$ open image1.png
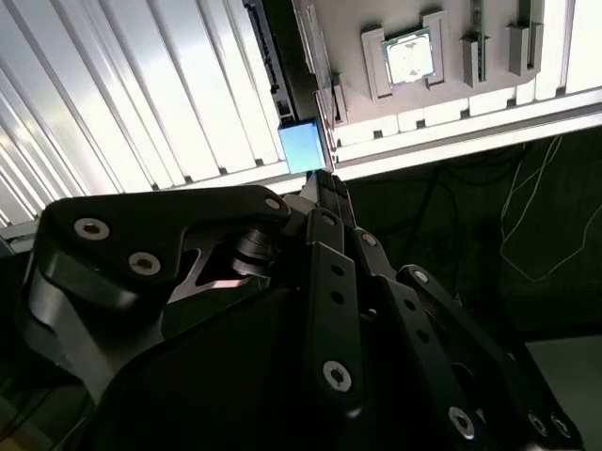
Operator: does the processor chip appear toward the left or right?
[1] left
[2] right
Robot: 2
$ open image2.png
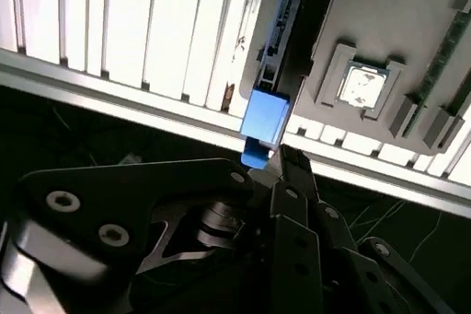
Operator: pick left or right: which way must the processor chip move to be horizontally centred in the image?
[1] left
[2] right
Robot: 1
